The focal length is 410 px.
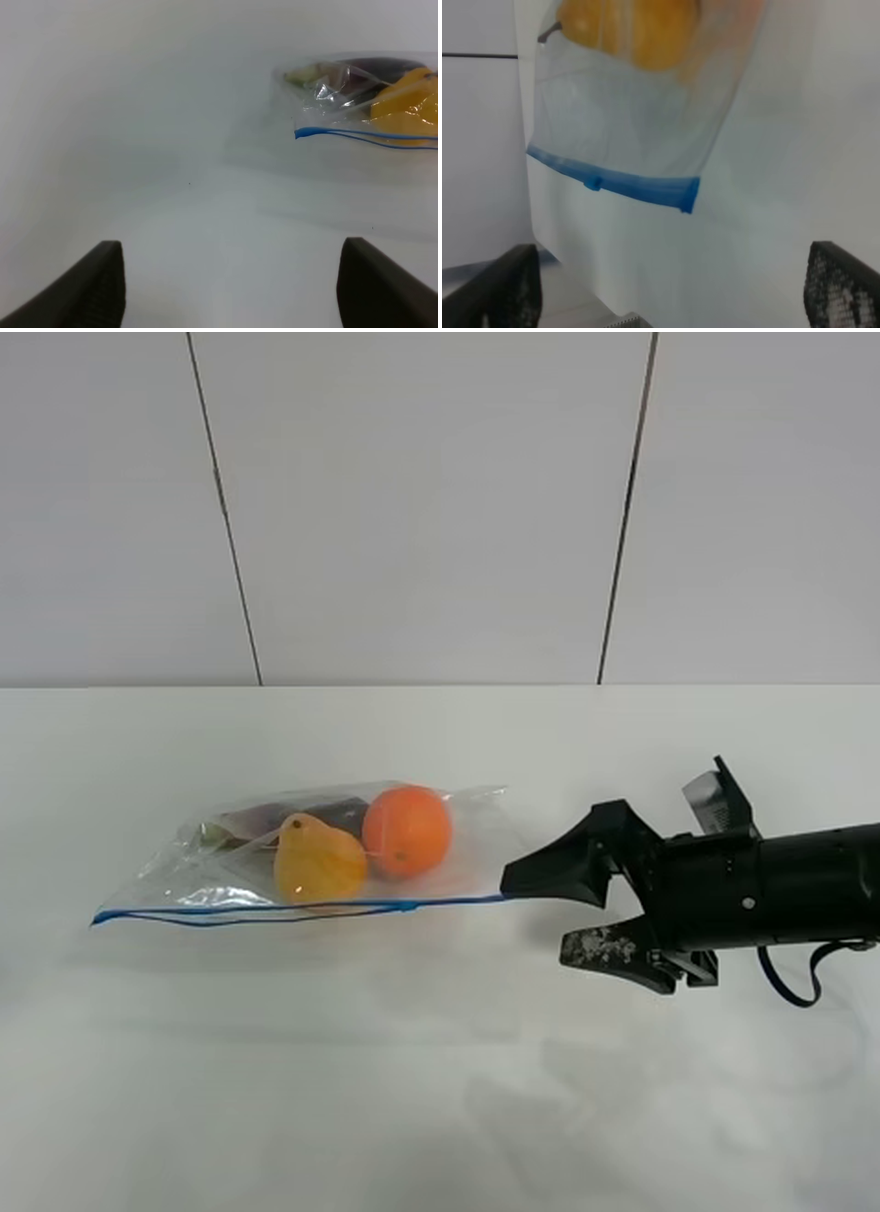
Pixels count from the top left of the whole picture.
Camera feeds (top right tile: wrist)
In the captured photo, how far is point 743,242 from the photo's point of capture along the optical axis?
274mm

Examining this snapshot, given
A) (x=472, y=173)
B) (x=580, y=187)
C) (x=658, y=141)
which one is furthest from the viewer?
(x=472, y=173)

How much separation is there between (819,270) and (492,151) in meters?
0.731

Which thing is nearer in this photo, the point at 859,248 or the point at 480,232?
the point at 859,248

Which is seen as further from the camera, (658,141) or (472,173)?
(472,173)

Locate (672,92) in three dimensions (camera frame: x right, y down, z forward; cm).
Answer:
(1.1, -6.0, 32.9)

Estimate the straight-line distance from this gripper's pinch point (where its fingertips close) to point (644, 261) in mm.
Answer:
282

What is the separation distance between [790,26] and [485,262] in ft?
2.429

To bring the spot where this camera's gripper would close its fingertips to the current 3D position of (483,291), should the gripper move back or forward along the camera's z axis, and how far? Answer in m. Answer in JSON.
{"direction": "back", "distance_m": 0.030}

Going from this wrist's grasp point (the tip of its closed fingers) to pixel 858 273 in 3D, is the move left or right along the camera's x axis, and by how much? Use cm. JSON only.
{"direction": "right", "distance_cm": 4.1}

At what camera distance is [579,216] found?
0.539 m

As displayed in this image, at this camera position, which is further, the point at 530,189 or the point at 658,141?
the point at 530,189

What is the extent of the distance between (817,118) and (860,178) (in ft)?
0.126

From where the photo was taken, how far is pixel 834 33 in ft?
0.674

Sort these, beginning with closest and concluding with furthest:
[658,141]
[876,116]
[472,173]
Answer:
1. [876,116]
2. [658,141]
3. [472,173]

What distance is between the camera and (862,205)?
20.1 cm

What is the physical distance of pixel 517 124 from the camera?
769 mm

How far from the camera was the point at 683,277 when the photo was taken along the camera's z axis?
339 mm

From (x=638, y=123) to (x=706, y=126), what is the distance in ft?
0.337

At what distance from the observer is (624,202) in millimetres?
420

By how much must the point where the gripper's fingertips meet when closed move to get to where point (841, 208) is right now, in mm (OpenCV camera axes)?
(88, -9, 91)

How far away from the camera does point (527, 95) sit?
70.2cm

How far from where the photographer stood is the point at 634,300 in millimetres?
420

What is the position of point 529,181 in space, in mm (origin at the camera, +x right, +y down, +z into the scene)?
(-232, 26, 744)

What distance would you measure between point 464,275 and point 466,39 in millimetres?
633

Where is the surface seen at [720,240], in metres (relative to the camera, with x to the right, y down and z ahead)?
(0.044, 0.052, 0.294)

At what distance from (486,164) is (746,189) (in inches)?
23.91
